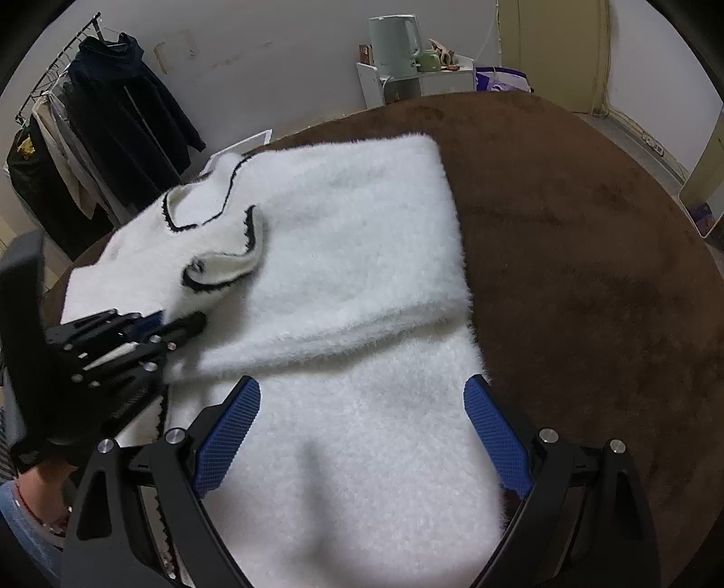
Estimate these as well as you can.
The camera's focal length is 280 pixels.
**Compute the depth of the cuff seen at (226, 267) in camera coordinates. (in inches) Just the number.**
7.3

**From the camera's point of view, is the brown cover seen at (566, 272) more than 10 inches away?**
No

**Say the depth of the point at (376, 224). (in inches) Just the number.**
8.3

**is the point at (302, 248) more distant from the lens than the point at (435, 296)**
Yes

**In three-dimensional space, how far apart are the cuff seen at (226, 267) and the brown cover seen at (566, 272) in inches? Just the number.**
10.0

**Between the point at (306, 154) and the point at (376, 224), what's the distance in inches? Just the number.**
5.9

